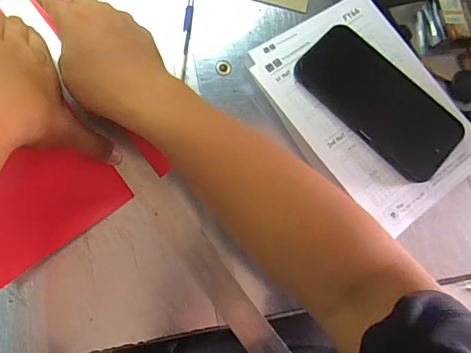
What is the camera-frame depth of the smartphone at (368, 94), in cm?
40.6
